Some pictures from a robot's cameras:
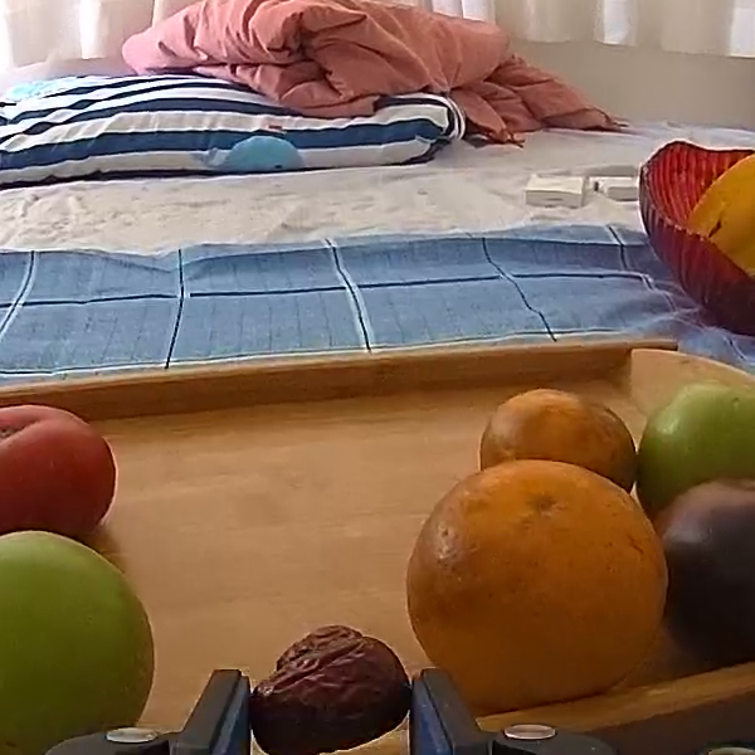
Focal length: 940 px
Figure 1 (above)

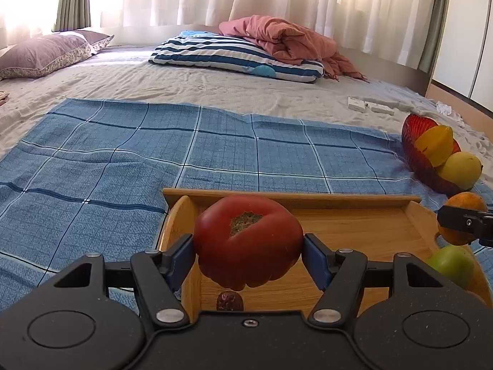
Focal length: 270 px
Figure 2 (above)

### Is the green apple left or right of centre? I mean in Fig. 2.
Right

